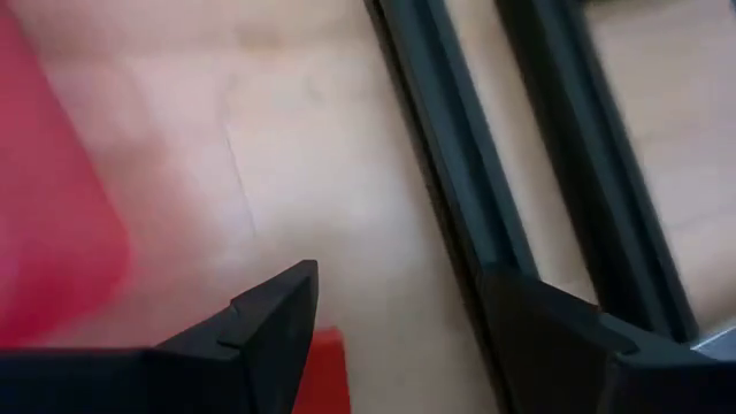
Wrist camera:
The z-distance from the camera to the red block at <328, 370> is 11.9 cm.
The camera sees pixel <462, 133> at a depth of 13.3 cm.
The distance from the camera to pixel <580, 121> is 14.4 cm.
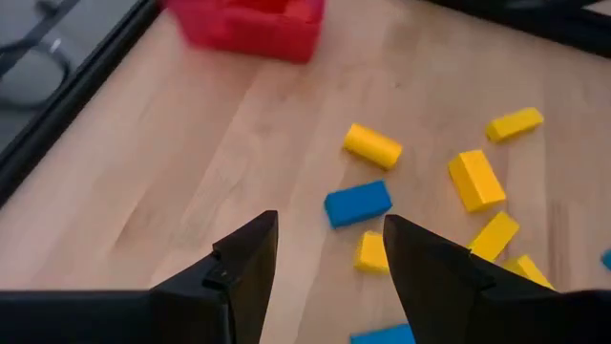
The z-distance from the camera to the blue block at <358, 203> is 29.9 cm.
The camera sees pixel <389, 256> at a depth of 10.9 cm.
The distance from the camera to pixel <560, 118> is 40.8 cm.
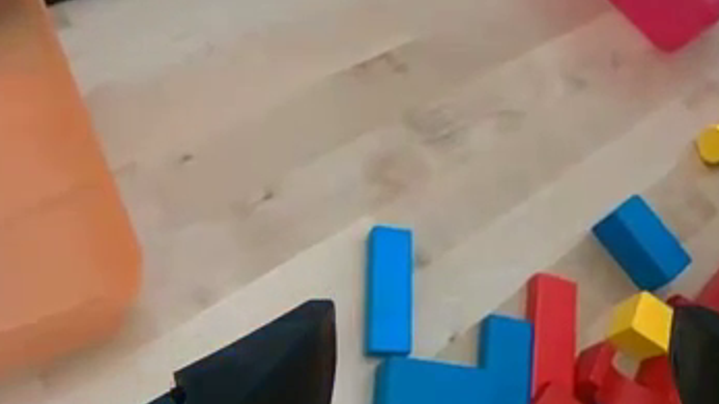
The z-distance from the camera to pixel <680, 123> is 52.9 cm.
The camera sees pixel <481, 336> at a depth of 39.8 cm.
The distance from the camera to pixel <21, 330> is 29.9 cm.
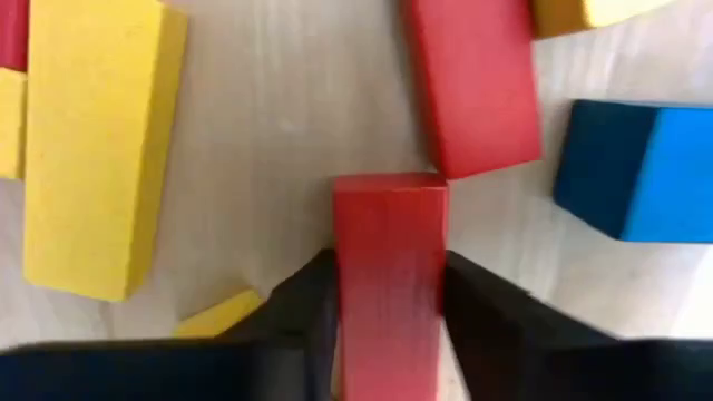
The z-distance from the camera to the long yellow block at <96, 145> is 7.5 cm.
The camera sees the red block at <389, 267> at a depth of 8.9 cm.
The distance from the camera to the blue block at <645, 167> is 6.8 cm.
